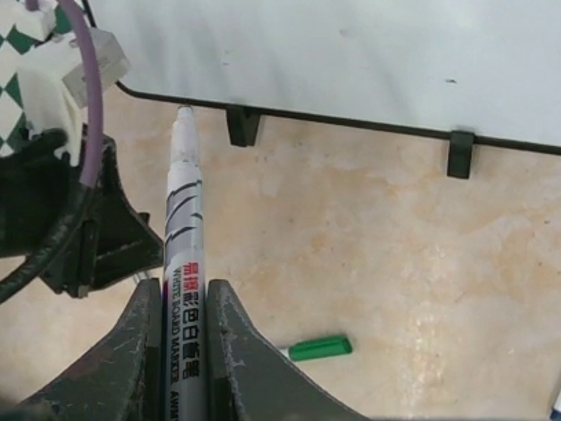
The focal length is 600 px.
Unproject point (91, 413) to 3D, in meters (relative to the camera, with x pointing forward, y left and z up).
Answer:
(0.067, 0.022, -0.024)

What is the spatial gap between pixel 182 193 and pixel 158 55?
0.987 ft

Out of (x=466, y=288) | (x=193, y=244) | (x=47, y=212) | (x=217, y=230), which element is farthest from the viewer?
(x=217, y=230)

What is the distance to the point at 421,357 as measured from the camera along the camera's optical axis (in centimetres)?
39.1

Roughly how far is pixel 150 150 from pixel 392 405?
0.27 metres

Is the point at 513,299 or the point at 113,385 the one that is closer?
the point at 113,385

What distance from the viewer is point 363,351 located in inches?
15.96

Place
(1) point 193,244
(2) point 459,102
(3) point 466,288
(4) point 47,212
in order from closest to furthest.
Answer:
(1) point 193,244, (4) point 47,212, (2) point 459,102, (3) point 466,288

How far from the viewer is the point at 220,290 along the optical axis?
0.13m

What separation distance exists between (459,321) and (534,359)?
0.04m

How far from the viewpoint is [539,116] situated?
13.33 inches

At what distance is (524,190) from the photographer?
37.7 cm

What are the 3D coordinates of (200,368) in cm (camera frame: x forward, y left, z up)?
(10.8, 1.5, -2.9)

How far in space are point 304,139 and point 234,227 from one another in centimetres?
8.4

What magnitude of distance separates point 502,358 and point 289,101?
0.21 meters

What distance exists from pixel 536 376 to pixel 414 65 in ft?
0.64

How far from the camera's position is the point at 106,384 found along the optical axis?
0.260ft

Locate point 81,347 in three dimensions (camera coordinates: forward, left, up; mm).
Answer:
(496, 171, -118)

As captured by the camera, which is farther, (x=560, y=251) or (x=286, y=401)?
(x=560, y=251)

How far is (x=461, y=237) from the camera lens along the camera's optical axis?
388mm

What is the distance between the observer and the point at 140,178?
48.6 cm

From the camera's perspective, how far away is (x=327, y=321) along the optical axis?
41.6 centimetres

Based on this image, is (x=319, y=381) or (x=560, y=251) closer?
(x=560, y=251)
